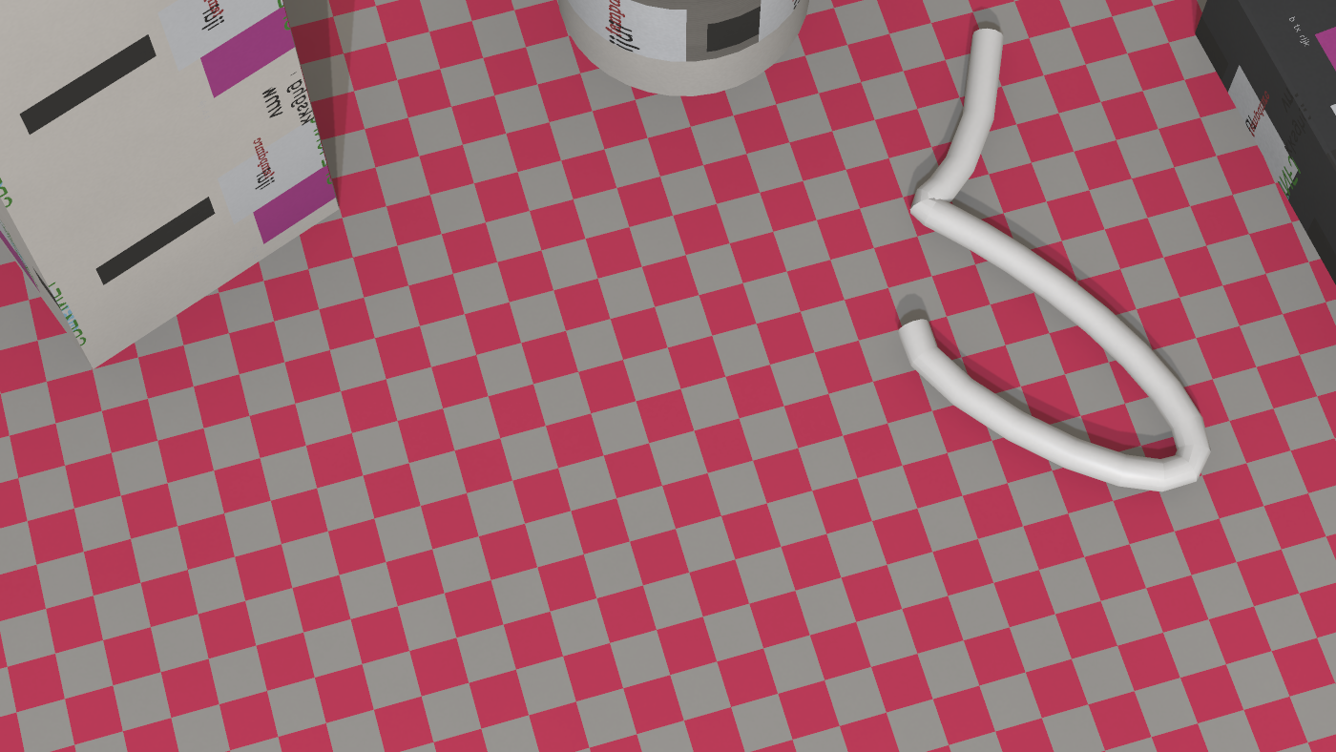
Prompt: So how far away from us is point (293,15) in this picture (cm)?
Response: 55.6

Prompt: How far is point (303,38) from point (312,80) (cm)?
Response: 1.0

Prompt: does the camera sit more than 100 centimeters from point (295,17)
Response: No

